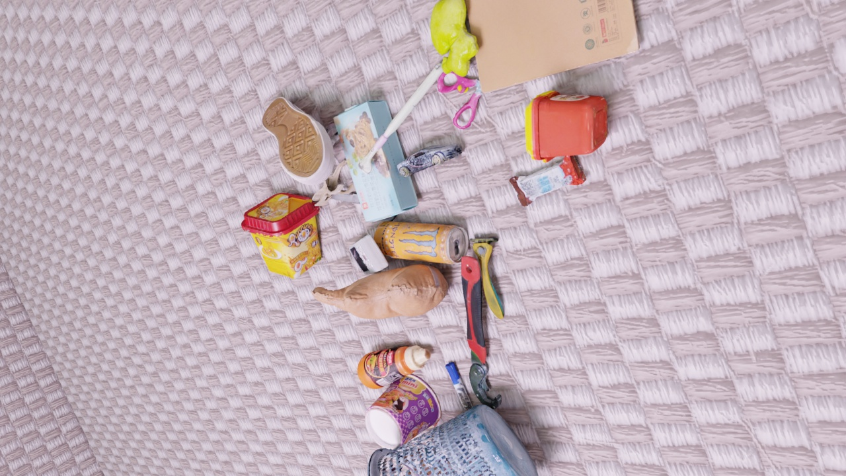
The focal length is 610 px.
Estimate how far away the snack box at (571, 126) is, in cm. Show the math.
Edge pixels: (525, 126), (607, 126)
Real size ≈ 9.8 cm
Apparent size = 607 - 525 = 82 px
Depth = focal length * real size / apparent size = 610 * 9.8 / 82 = 72.9 cm
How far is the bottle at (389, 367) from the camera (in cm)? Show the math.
Edge pixels: (357, 375), (431, 354)
Real size ≈ 13.3 cm
Apparent size = sqrt((431 - 357)^2 + (375 - 354)^2) = 77 px
Depth = focal length * real size / apparent size = 610 * 13.3 / 77 = 105.4 cm
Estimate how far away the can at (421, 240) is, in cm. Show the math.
Edge pixels: (374, 239), (469, 245)
Real size ≈ 14.6 cm
Apparent size = sqrt((469 - 374)^2 + (245 - 239)^2) = 95 px
Depth = focal length * real size / apparent size = 610 * 14.6 / 95 = 93.7 cm
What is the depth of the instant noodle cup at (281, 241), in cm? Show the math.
Edge pixels: (287, 192), (287, 277)
Real size ≈ 15.2 cm
Apparent size = 277 - 192 = 85 px
Depth = focal length * real size / apparent size = 610 * 15.2 / 85 = 109.1 cm
